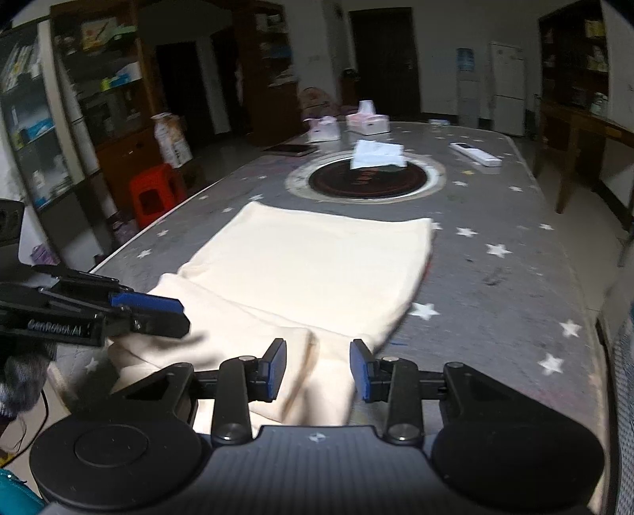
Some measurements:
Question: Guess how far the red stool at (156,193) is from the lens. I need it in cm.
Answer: From the lens, the red stool at (156,193) is about 180 centimetres away.

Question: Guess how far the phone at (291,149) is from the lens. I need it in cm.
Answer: From the lens, the phone at (291,149) is about 75 centimetres away.

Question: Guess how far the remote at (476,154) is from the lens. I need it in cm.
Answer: From the lens, the remote at (476,154) is about 56 centimetres away.

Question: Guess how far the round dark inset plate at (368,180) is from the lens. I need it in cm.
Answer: From the lens, the round dark inset plate at (368,180) is about 53 centimetres away.

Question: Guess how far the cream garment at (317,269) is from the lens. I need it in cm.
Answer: From the lens, the cream garment at (317,269) is about 32 centimetres away.

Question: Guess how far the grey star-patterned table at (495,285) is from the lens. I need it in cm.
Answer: From the lens, the grey star-patterned table at (495,285) is about 27 centimetres away.

